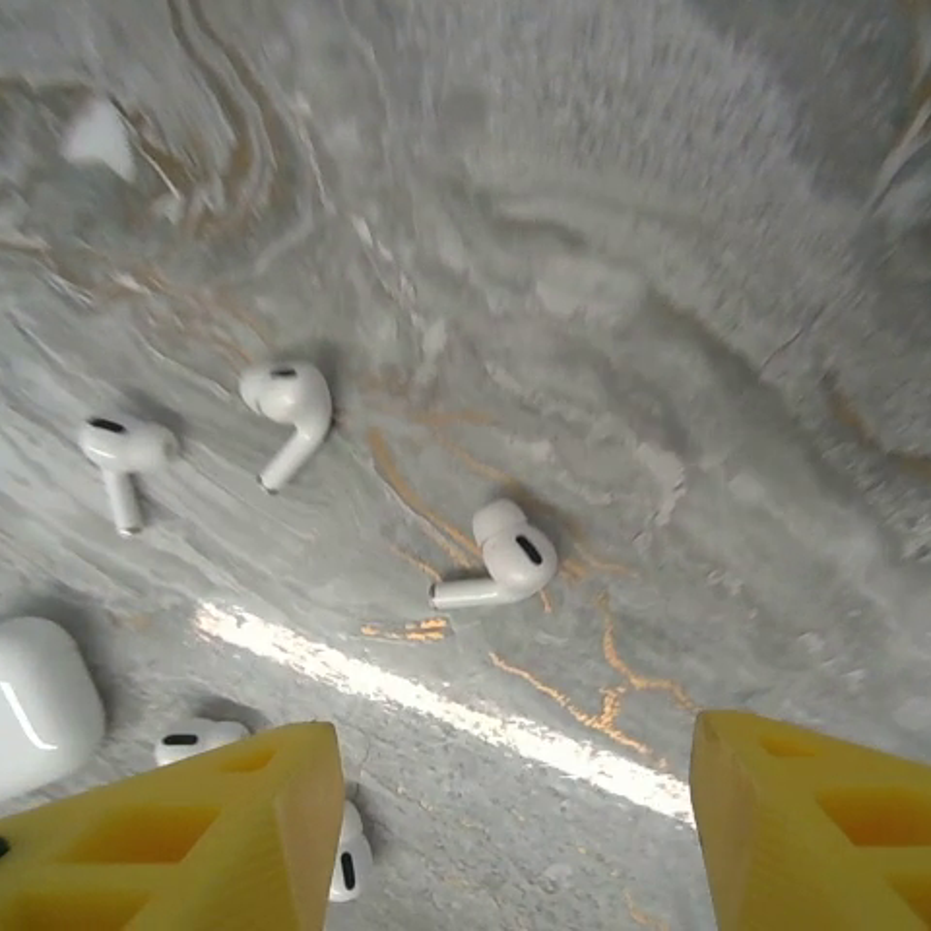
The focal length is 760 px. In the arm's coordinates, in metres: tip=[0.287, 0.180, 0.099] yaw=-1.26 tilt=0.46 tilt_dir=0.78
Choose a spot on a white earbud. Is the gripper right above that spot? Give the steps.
White earbud: at (499, 557)
Where the gripper would land: (595, 600)
Offset right in the picture: about -0.019 m
Offset up in the picture: about 0.011 m
Picture right, in the arm's axes = (cos(yaw), sin(yaw)) = (cos(-1.26), sin(-1.26)) = (0.306, -0.952)
Picture up, in the arm's axes = (-sin(yaw), cos(yaw)) = (0.952, 0.306)
Move = offset right * picture right + offset up * picture up = -0.019 * (0.306, -0.952) + 0.011 * (0.952, 0.306) = (0.005, 0.021) m
New position = tip + move = (0.287, 0.180) + (0.005, 0.021) = (0.292, 0.201) m
Distance to move = sqrt(0.005^2 + 0.021^2) = 0.022 m
Lined up (within 0.02 m)? 0.022 >= 0.02, so no
